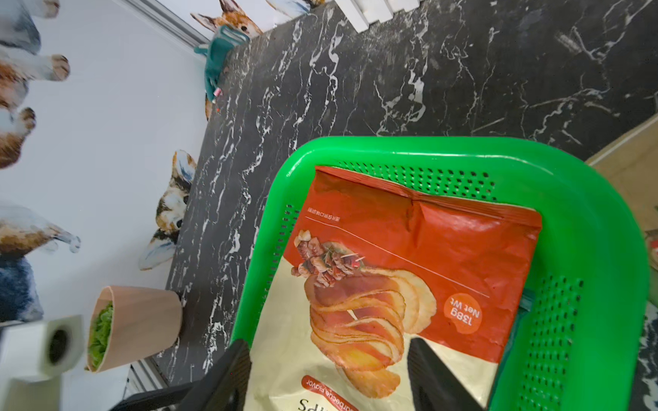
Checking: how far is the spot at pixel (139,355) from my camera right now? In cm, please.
Depth: 47.4 cm.

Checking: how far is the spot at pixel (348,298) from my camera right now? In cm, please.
Depth: 22.9 cm.

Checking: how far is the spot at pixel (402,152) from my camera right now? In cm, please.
Depth: 19.9 cm.

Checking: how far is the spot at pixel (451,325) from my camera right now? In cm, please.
Depth: 18.3 cm.

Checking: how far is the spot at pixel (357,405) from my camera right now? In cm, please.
Depth: 20.7 cm.

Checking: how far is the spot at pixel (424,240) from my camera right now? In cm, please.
Depth: 20.7 cm.

